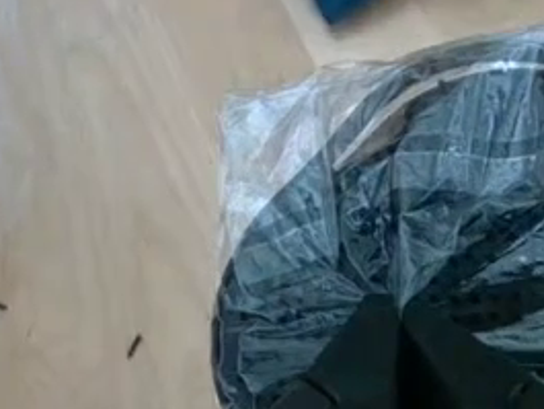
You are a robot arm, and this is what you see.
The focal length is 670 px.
Not the pixel distance, the real one: how far is pixel (350, 97) from pixel (401, 264)? Measure in centimeters. Roughly is fine.
3 centimeters
Not the pixel distance, the real one: how far is the bagged black disc at pixel (477, 288) from pixel (99, 257)?
A) 17 centimeters B) 4 centimeters C) 9 centimeters D) 2 centimeters
A
Not the pixel distance, the real one: how far is pixel (54, 130) from pixel (159, 118)?
A) 2 centimeters B) 5 centimeters
B
Not the pixel distance, the real one: how far is pixel (249, 17) from pixel (21, 264)?
A) 13 centimeters B) 2 centimeters C) 4 centimeters D) 8 centimeters
A
How far back from the lens is the bagged black disc at pixel (477, 288)?
A) 10 centimeters B) 5 centimeters C) 2 centimeters D) 21 centimeters
A
please estimate depth for pixel (99, 257)
A) 25 centimeters B) 53 centimeters
A
Assess if pixel (401, 264) is at a larger distance from the camera than pixel (159, 118).
A) No B) Yes
A
